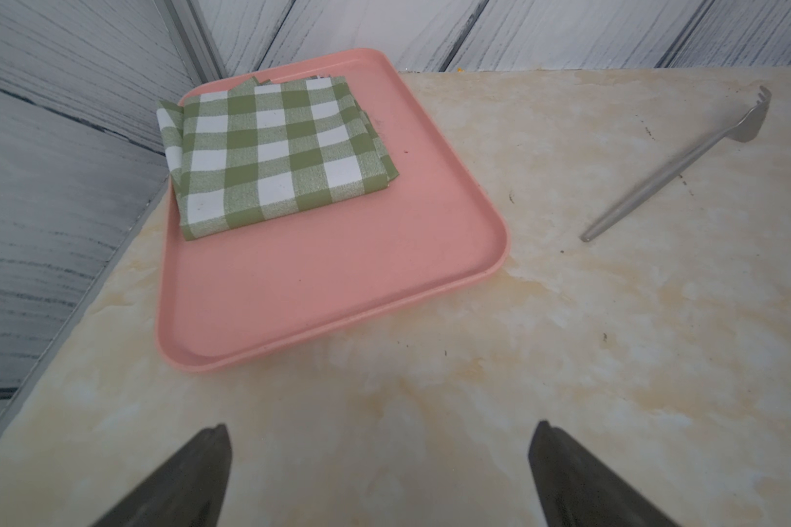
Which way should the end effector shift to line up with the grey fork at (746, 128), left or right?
right

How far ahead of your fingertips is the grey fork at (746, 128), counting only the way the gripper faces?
~19.7 centimeters

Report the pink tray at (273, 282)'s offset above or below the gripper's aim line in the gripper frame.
down by 2.3 centimeters

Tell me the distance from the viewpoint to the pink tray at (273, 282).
~20.6 centimeters

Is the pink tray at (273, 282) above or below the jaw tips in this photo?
above

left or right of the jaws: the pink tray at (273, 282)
left

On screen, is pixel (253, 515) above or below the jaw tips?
below

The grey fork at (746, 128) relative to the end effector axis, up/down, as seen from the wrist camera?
up by 5.3 centimeters

